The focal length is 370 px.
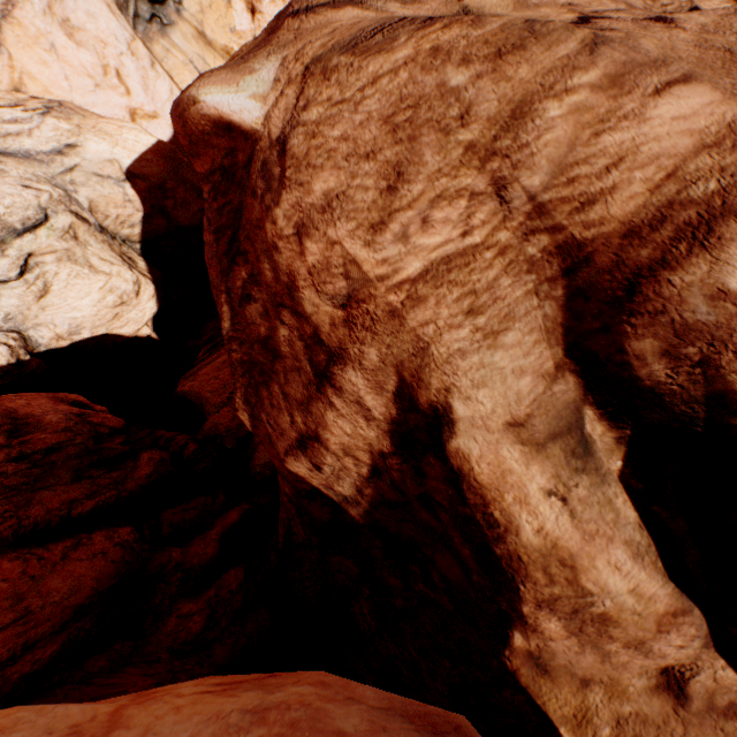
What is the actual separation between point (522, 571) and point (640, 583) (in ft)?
4.07

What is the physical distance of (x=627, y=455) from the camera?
13.7 feet

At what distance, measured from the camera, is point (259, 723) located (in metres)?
2.79

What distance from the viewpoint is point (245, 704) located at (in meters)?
3.02

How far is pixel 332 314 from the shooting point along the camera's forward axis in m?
4.79

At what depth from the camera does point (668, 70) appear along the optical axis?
427cm

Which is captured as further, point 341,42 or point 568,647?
point 341,42

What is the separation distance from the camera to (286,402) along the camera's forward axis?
247 inches

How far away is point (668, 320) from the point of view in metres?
3.44

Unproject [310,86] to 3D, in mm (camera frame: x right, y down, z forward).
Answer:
(-751, -3635, 4758)

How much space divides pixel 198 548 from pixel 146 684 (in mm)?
2559

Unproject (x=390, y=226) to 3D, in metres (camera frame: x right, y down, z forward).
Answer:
(0.27, -1.68, 4.36)

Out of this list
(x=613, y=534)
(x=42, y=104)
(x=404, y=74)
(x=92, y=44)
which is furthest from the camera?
(x=92, y=44)

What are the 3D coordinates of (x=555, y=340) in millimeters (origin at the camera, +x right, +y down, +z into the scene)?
(2097, -316, 4129)

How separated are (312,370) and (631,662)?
17.9ft

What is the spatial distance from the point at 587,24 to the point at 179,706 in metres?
8.99

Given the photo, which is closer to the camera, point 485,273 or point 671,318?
point 671,318

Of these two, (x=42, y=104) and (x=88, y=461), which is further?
(x=42, y=104)

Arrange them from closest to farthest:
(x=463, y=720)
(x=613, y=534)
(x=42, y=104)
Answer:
(x=463, y=720), (x=613, y=534), (x=42, y=104)

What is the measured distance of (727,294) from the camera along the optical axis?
3.26 meters

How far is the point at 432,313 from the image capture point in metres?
4.19

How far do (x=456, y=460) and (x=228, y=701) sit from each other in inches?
121

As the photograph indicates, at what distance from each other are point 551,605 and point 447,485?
5.37 feet
